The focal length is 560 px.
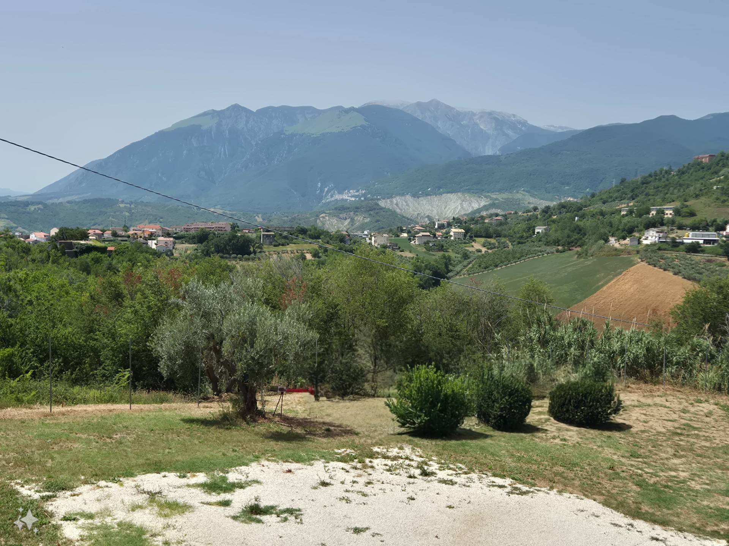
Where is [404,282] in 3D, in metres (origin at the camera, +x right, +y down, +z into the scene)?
(2.46, 0.57, 34.69)

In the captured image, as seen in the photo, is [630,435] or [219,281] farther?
[219,281]

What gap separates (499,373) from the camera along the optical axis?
21.0m

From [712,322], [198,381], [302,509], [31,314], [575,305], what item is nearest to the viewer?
[302,509]

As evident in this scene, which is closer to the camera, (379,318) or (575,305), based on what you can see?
(379,318)

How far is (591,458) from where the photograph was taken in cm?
1616

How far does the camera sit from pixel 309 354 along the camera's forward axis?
19.5m

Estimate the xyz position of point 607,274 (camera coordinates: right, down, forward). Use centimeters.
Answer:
(2931, 16, 6819)

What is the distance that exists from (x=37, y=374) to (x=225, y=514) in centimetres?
1836

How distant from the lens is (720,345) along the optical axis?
3234 centimetres

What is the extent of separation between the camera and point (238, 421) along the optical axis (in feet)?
58.0

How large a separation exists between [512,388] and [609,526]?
8.52 meters

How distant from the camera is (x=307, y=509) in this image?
10.8 meters

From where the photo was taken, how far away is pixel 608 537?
10.7 metres

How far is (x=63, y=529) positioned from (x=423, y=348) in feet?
89.3

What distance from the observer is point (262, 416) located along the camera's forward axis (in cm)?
1858

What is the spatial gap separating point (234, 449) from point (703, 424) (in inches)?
662

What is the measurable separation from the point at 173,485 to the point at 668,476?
1247cm

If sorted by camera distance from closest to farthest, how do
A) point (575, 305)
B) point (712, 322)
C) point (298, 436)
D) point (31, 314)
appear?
point (298, 436)
point (31, 314)
point (712, 322)
point (575, 305)

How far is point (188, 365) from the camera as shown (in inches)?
795

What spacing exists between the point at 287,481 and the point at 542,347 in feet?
70.3

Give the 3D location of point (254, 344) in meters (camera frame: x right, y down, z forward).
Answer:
(-3.27, 2.14, 16.88)

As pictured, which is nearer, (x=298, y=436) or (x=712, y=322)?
(x=298, y=436)
